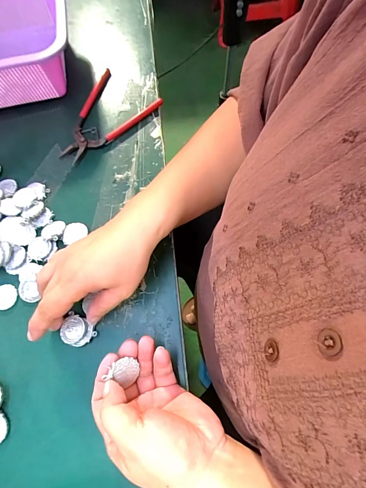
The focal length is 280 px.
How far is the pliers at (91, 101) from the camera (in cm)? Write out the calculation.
Opposite edges: (109, 69), (59, 157)
True size parallel to the image plane ≈ 13.9 cm
Size in the image = √((109 - 59)² + (157 - 69)²) = 101 px
Distance = focal length × true size / size in the image = 280 × 13.9 / 101 = 38.5 cm
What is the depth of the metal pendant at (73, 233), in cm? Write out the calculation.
Opposite edges: (63, 233), (88, 233)
True size parallel to the image plane ≈ 2.9 cm
Size in the image = 88 - 63 = 25 px
Distance = focal length × true size / size in the image = 280 × 2.9 / 25 = 32.5 cm
